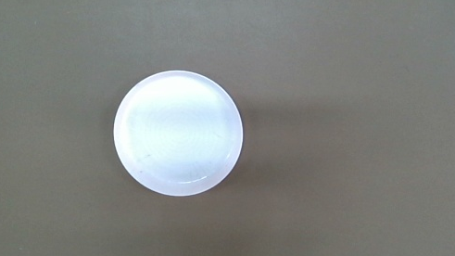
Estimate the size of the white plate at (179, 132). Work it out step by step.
True span: about 18.3 cm
Opposite edges: (114, 133), (242, 133)
Apparent span = 242 - 114 = 128 px
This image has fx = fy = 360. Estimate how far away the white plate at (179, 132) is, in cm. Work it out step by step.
Distance from the camera = focal length * true span / apparent span = 360 * 18.3 / 128 = 51.5 cm
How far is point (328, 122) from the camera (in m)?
0.535
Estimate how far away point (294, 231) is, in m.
0.571
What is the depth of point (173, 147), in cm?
53.2
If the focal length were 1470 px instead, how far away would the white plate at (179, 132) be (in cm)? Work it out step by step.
Distance from the camera = focal length * true span / apparent span = 1470 * 18.3 / 128 = 210.2 cm
